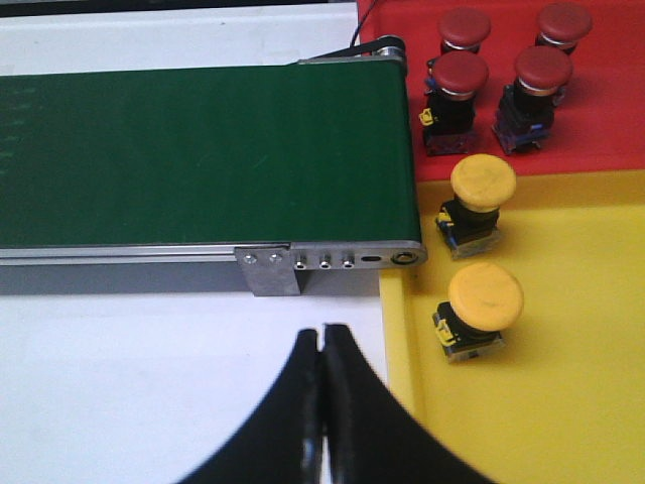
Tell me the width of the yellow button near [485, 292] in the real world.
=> 0.037 m.
